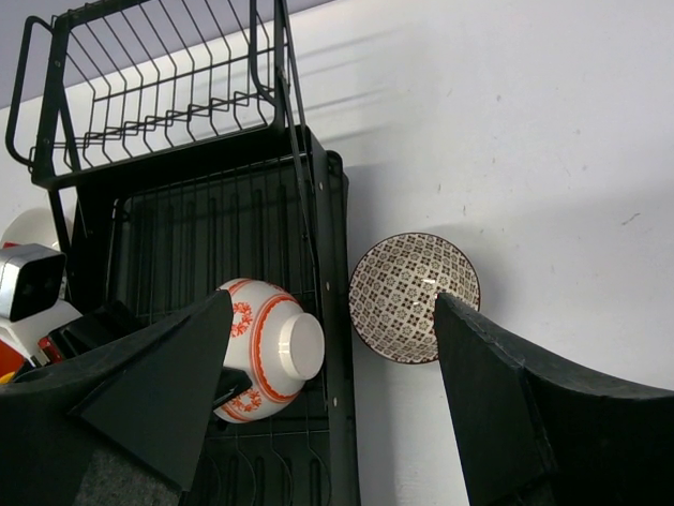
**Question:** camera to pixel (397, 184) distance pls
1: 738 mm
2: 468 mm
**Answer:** 2

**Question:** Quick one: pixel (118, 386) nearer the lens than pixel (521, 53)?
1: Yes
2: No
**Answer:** 1

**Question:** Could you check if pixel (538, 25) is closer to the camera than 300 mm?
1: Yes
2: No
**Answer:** 2

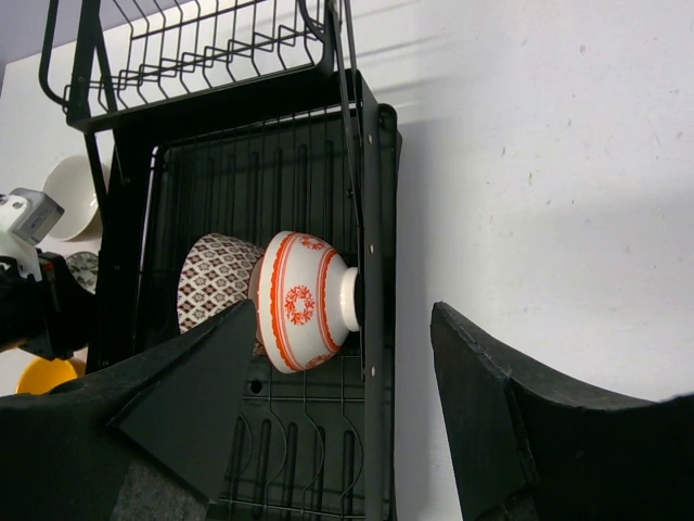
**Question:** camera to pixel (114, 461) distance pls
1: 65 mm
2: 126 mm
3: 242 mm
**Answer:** 1

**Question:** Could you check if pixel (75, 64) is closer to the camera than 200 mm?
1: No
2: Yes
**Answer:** 1

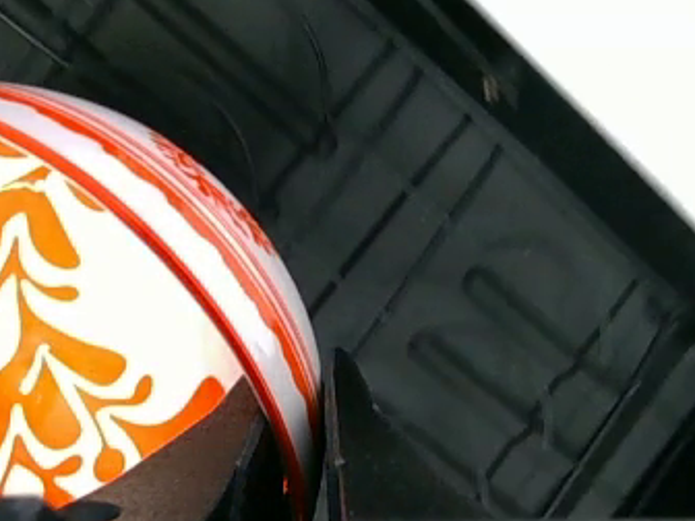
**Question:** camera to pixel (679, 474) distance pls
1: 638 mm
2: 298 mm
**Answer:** 2

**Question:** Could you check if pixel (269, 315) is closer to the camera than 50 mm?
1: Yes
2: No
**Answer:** 2

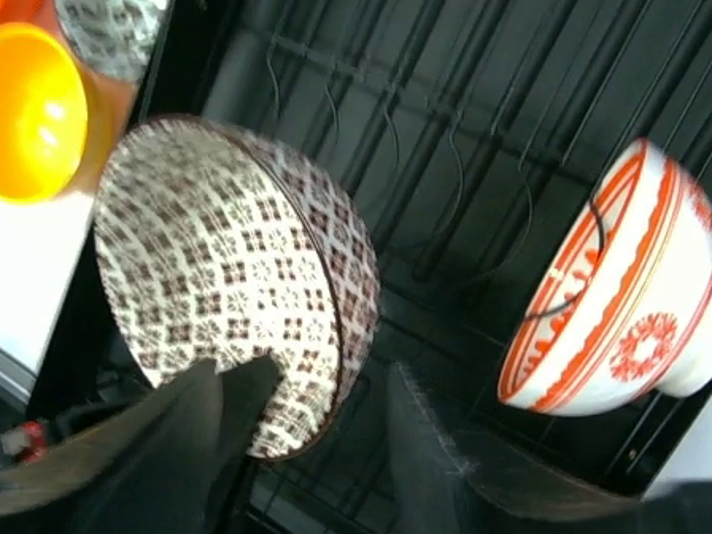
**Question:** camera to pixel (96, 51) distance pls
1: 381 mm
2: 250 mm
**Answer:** 1

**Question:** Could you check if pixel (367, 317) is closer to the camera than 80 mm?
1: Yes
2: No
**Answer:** 2

